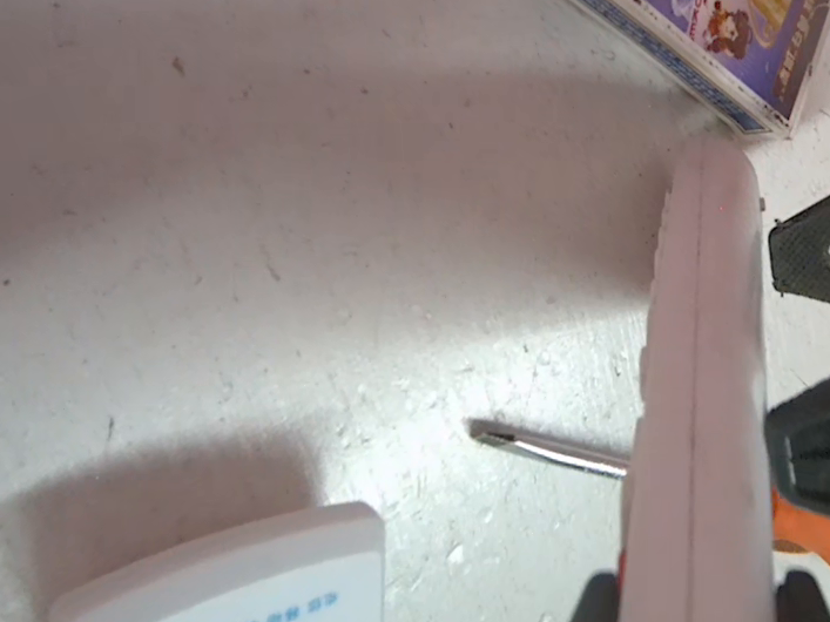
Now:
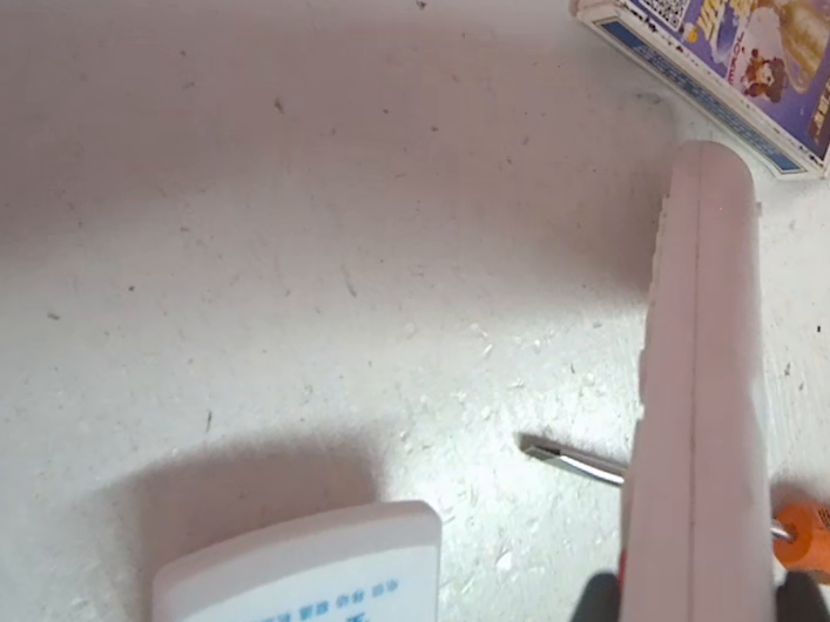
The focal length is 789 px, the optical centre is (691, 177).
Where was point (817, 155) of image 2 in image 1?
[782, 114]
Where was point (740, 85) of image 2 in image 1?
[702, 40]
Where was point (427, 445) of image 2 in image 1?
[367, 438]
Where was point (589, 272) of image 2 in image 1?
[543, 245]
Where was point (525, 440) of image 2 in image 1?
[476, 426]
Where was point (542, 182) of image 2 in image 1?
[489, 148]
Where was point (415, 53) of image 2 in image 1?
[339, 6]
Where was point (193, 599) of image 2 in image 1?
out of view
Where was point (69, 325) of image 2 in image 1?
out of view
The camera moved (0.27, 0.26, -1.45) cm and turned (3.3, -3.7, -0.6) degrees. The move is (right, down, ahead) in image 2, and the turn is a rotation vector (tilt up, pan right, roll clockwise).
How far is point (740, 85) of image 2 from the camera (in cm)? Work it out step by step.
Match in image 1: (702, 40)
Lens distortion: small, but non-square pixels can throw off triangulation
Depth by eye ≈ 21.2 cm
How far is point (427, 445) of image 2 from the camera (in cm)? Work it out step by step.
Match in image 1: (367, 438)
Lens distortion: small, but non-square pixels can throw off triangulation
Depth by eye ≈ 18.0 cm
